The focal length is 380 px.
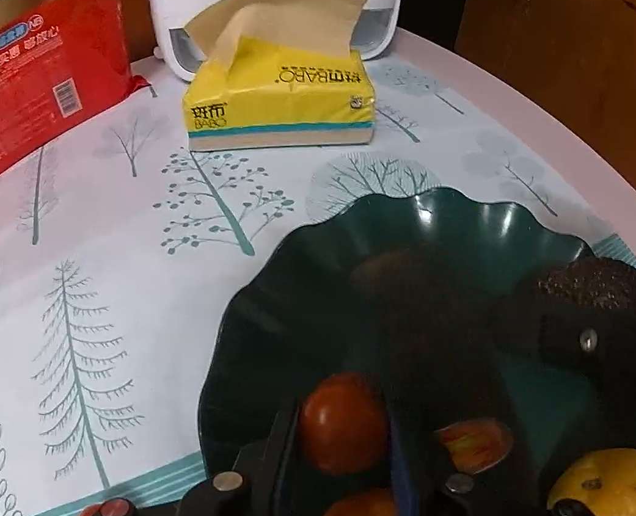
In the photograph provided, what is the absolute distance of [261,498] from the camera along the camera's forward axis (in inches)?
2.69

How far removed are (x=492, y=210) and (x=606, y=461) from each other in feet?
0.481

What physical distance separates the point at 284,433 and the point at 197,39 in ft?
0.837

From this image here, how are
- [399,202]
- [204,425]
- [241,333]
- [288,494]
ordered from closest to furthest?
1. [288,494]
2. [204,425]
3. [241,333]
4. [399,202]

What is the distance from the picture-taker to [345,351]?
0.536 feet

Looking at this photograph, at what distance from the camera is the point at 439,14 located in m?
1.726

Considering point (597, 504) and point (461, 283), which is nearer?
point (597, 504)

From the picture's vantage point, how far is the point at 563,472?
112 millimetres

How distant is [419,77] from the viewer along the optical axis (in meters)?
0.370

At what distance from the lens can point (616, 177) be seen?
292 mm

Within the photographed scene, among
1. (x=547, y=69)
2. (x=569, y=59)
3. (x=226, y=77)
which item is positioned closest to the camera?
(x=226, y=77)

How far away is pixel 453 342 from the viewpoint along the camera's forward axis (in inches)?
6.56

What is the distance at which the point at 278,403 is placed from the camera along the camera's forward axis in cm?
13.9

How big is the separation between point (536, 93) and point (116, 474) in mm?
1895

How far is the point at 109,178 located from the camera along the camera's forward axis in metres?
0.254

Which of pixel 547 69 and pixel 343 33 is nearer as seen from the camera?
pixel 343 33

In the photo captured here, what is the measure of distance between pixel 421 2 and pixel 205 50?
2.177 metres

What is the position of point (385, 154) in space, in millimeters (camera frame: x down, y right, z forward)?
(-77, 49, 268)

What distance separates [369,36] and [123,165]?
29.0 cm

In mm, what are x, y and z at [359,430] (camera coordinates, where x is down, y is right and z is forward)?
(50, 12, 102)

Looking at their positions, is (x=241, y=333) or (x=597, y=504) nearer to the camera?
(x=597, y=504)

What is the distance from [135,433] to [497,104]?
422mm

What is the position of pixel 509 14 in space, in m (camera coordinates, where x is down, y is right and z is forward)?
(-1.206, 0.862, 1.337)
